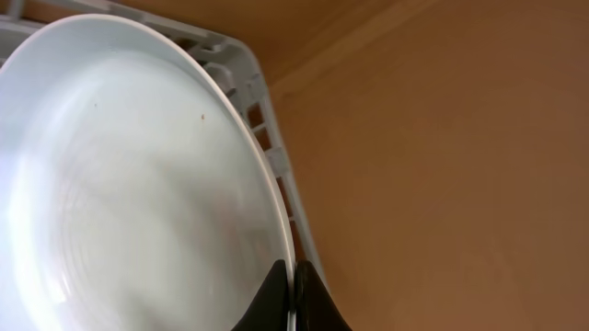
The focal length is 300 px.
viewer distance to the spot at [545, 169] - 301 millimeters
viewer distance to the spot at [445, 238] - 361 millimeters
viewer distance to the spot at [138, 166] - 139 millimeters
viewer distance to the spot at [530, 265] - 314 millimeters
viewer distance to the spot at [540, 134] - 302 millimeters
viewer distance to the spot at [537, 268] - 311 millimeters
